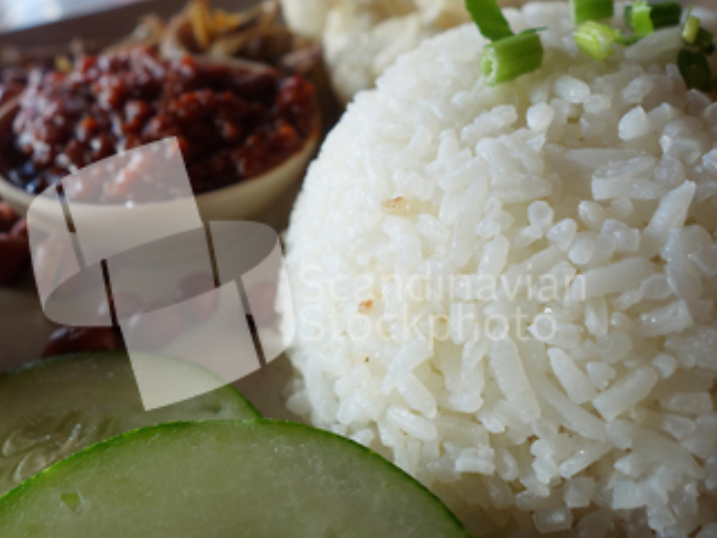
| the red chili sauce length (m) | 0.070 |
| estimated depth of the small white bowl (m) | 0.224 |
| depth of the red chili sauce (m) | 0.232 |
